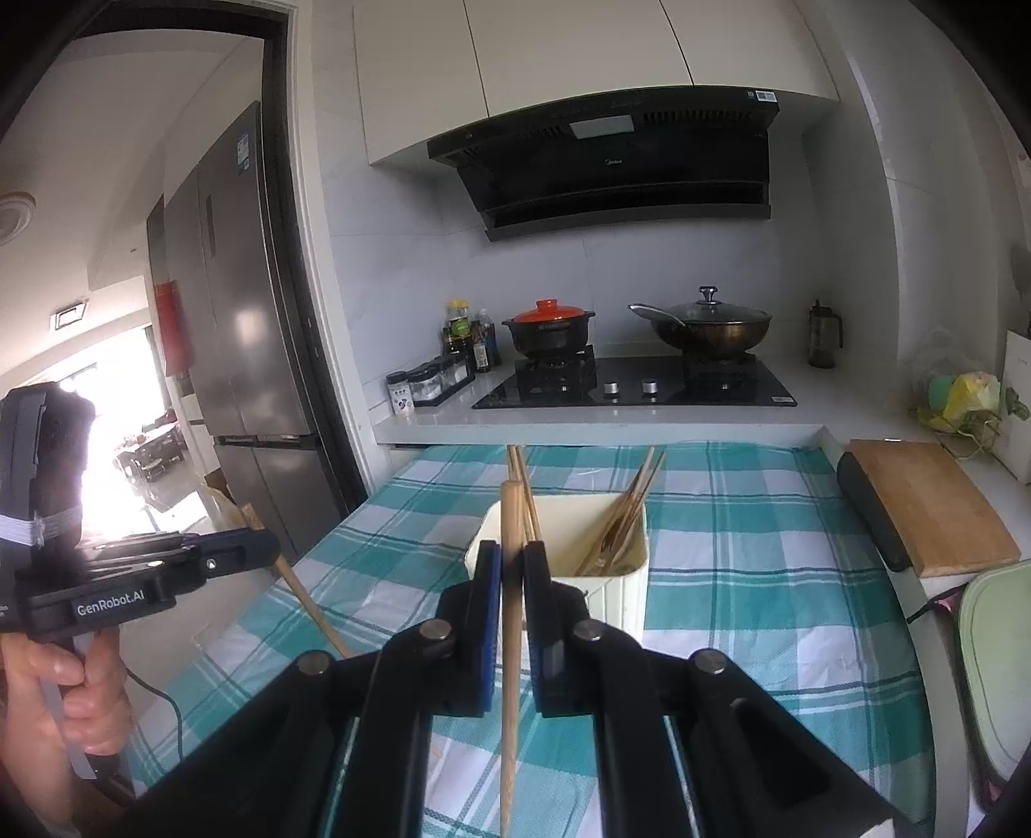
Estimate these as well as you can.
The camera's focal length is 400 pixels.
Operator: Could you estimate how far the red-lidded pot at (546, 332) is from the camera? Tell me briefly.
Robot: About 950 mm.
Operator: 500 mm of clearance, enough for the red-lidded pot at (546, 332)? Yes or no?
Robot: yes
